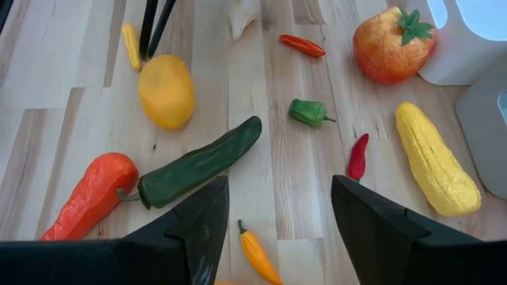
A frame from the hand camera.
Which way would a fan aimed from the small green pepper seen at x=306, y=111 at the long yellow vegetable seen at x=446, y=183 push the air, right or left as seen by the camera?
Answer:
right
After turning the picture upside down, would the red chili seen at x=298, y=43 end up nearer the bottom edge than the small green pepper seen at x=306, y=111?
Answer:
yes
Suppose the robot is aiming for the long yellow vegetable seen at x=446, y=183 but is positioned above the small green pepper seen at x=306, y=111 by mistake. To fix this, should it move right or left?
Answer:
right
